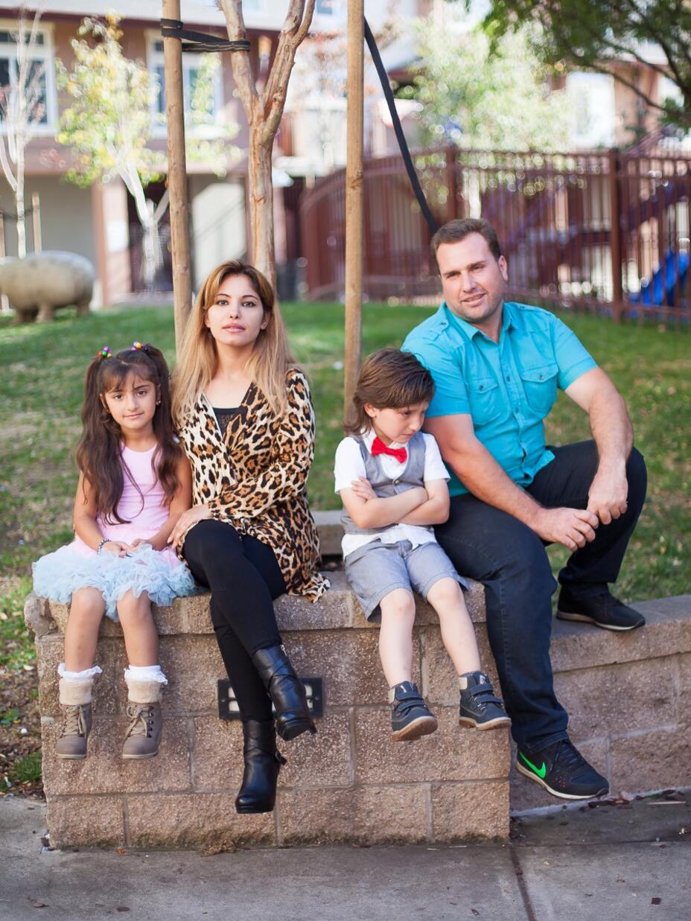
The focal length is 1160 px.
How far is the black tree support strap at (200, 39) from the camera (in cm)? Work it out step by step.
Endpoints: (161, 25), (249, 50)
Physical size ≈ 31.5 cm
Size in the image = √((249 - 161)² + (50 - 25)²) = 91 px
Depth = focal length × physical size / size in the image = 1160 × 31.5 / 91 = 401.5 cm
